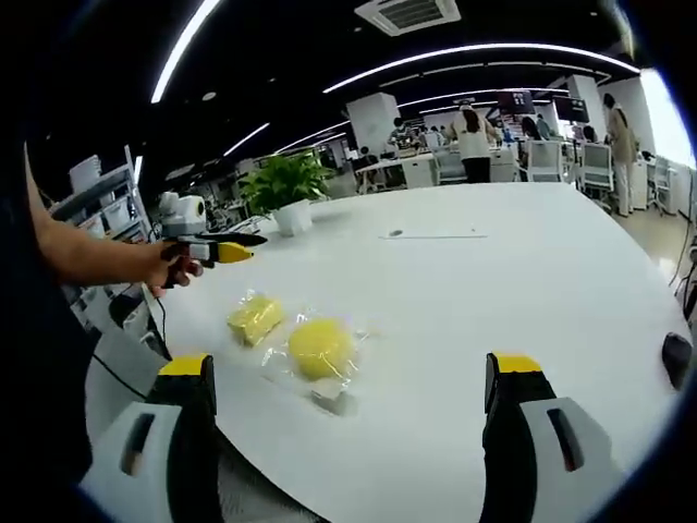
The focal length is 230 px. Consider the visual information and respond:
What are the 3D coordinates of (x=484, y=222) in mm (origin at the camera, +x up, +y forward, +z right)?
(90, 530, 354)

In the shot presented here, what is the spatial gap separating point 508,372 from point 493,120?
7.028 metres

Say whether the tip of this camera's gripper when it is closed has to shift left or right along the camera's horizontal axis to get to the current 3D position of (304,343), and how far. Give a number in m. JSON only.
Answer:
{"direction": "left", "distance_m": 0.070}

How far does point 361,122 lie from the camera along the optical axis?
5.175m

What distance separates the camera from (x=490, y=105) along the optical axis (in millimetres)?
4425

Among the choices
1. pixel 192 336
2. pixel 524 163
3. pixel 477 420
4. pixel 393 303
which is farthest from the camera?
pixel 524 163

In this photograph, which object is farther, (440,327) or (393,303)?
(393,303)

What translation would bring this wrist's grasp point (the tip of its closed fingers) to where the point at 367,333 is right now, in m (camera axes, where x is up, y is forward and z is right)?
(-0.056, 0.191, 0.014)

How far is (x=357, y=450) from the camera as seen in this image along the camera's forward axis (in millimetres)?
165

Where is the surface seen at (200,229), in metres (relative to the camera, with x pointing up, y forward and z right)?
(0.046, 0.322, -0.248)

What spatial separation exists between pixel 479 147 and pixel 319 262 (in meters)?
2.434

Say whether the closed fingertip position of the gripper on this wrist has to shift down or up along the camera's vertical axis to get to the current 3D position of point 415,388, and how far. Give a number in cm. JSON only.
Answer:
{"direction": "down", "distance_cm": 9.0}

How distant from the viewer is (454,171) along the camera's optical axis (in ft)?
9.224

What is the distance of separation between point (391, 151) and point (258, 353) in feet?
18.294

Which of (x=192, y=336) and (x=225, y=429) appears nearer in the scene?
(x=225, y=429)

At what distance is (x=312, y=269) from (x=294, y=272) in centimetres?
5.2

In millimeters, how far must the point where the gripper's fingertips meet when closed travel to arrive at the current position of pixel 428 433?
135

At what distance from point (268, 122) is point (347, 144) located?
85.71 inches

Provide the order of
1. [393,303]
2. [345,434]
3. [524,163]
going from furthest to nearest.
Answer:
[524,163]
[393,303]
[345,434]

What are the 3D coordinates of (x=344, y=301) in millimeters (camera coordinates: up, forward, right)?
(-80, 409, -10)

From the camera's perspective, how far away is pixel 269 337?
36.7cm

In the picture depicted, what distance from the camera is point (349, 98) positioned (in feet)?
15.890

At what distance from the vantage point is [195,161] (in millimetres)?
4552

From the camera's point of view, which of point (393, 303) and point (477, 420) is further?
point (393, 303)

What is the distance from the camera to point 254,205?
2.782 feet

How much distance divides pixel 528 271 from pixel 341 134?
6188mm

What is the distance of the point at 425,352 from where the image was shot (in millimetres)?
258
